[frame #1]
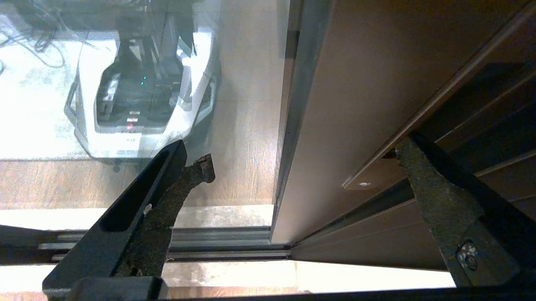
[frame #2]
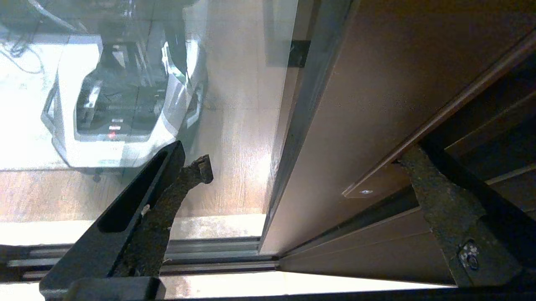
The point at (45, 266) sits 0.949 metres from the camera.
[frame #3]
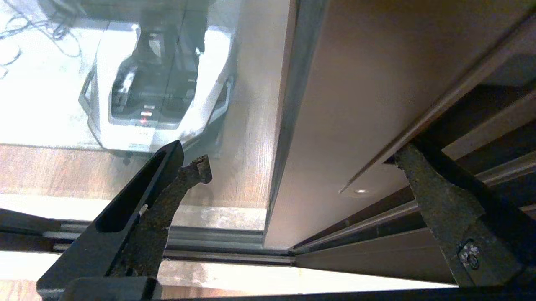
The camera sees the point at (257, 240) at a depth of 1.024 metres.
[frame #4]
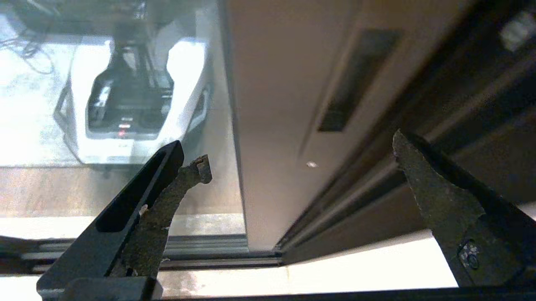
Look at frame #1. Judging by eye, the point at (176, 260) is 1.040 metres from the camera.
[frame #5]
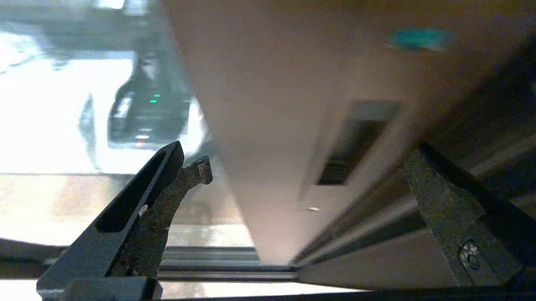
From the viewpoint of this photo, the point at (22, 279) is 0.966 metres away.
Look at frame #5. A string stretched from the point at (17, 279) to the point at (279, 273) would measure 0.927 metres.
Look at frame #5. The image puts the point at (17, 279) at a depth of 0.953 metres.
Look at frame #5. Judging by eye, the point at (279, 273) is 1.018 metres from the camera.
